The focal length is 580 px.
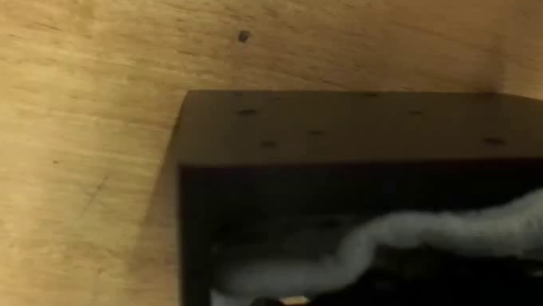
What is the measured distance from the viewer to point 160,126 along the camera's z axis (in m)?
0.23

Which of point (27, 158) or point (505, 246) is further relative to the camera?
point (27, 158)

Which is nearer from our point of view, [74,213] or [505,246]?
[505,246]

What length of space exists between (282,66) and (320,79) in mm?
16

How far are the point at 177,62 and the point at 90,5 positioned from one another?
0.115 ft

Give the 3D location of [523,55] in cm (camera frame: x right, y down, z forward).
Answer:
(11.0, -4.3, 24.3)

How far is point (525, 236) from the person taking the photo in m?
0.12

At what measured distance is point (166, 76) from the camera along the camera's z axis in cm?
22.9

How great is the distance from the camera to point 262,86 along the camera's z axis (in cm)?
23.4

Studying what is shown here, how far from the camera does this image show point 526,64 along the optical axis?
244mm

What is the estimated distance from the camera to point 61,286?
9.47 inches

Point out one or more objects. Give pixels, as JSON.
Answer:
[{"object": "basket", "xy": [341, 127]}]

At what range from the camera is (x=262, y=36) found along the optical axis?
230mm

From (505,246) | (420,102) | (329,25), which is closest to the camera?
(505,246)

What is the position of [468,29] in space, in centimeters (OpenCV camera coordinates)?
(8.3, -5.2, 23.8)

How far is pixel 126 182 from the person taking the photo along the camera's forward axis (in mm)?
235

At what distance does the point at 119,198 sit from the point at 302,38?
0.309 feet

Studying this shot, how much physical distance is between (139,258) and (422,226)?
14.8 centimetres
